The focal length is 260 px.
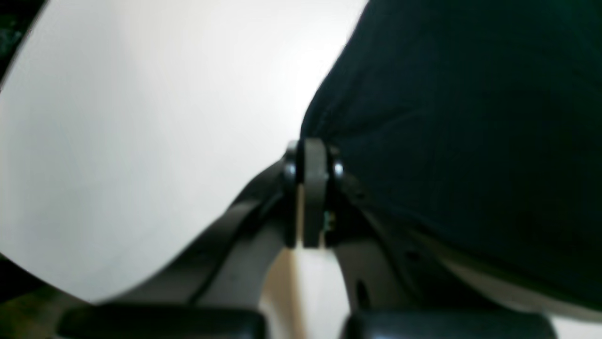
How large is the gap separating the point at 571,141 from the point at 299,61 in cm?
20.3

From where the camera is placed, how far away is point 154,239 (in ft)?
0.593

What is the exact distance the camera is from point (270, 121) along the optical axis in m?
0.193

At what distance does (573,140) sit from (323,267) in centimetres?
19.5

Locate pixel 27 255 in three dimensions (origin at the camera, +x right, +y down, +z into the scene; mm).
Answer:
(-202, 60, 181)

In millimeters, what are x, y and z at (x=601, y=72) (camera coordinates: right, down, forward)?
(214, -72, 180)

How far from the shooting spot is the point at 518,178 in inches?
6.83

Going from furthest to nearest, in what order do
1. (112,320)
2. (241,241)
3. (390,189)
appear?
(390,189), (241,241), (112,320)

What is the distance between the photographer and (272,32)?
20.5 centimetres

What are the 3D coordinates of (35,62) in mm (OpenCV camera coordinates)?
(-223, -90, 205)

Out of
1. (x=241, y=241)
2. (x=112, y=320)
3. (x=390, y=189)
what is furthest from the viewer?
(x=390, y=189)

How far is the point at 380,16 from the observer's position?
0.198 meters

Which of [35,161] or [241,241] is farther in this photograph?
[35,161]

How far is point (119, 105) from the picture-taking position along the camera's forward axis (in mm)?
198

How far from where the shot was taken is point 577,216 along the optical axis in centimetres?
16.6

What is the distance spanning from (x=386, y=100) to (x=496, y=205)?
0.334ft

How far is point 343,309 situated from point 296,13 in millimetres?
226

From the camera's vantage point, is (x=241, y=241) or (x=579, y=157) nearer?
(x=241, y=241)

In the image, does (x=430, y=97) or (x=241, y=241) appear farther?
(x=430, y=97)

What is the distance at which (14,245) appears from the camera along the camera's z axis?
0.598ft

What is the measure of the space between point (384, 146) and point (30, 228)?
0.263 metres

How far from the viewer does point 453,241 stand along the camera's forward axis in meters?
0.165
